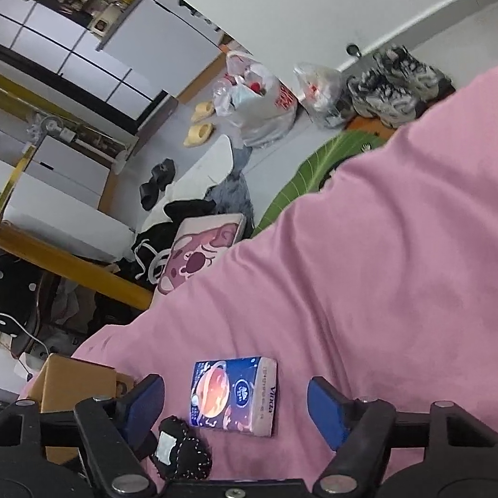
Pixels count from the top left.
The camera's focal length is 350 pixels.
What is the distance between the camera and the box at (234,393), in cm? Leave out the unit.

22.7

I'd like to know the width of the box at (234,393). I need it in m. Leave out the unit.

0.049

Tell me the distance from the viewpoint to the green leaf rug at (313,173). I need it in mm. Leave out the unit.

967

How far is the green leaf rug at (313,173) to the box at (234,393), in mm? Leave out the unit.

883

